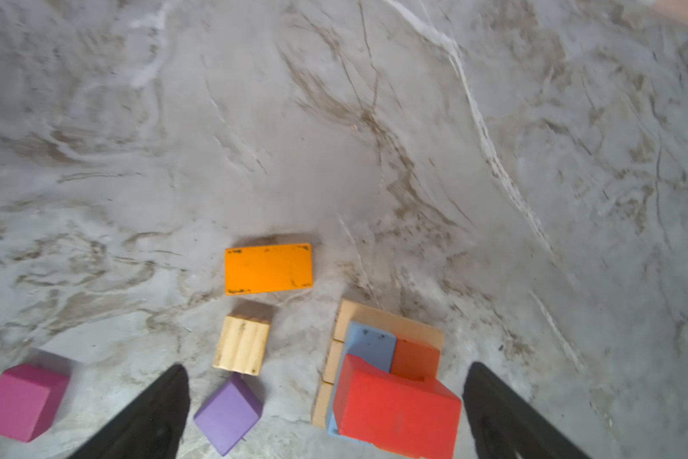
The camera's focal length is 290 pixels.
Seen from the wrist camera, is moving the red block at column 392, row 411 toward the orange block at column 261, row 268 a move to the right or to the left? Answer: left
Which side of the frame must the tan wood block at column 404, row 327 be shifted toward so it is in line with the gripper? Answer: left
To head to the magenta cube at column 29, row 390, should the orange block at column 261, row 268 move down or up in the image? Answer: down
Is the magenta cube at column 29, row 390 located left of the jaws in this frame? Answer: yes
Retreating from the red block at column 392, row 411: gripper down or up in the image? Answer: up
Determine whether the red block at column 392, row 411 is down or up from the tan wood block at column 404, row 327 in the image. Answer: down
